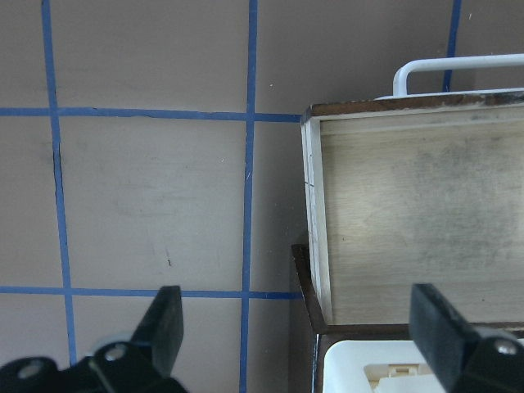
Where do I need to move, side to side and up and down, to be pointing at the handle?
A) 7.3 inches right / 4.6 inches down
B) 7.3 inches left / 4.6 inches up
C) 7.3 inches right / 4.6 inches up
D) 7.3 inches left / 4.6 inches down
C)
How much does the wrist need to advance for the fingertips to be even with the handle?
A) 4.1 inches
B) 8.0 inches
B)
